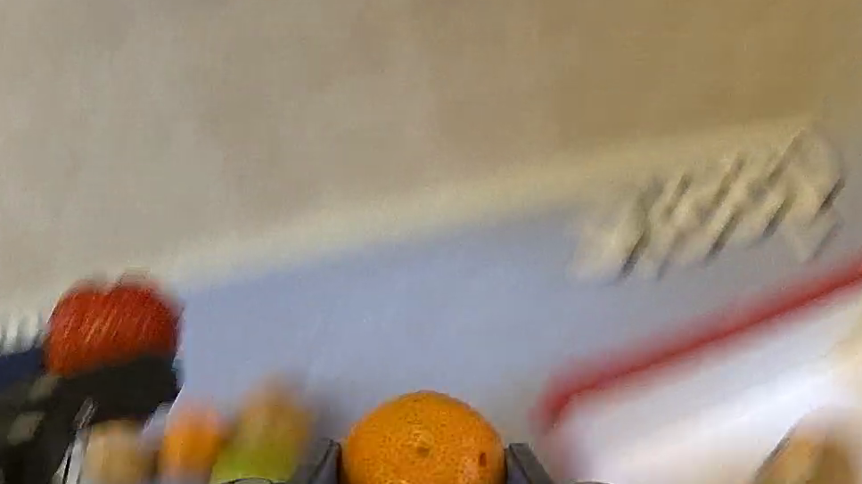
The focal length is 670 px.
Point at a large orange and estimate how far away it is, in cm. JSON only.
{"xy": [422, 464], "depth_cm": 11.8}
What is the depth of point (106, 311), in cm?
17.4
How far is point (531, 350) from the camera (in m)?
0.373
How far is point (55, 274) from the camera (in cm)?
47.4
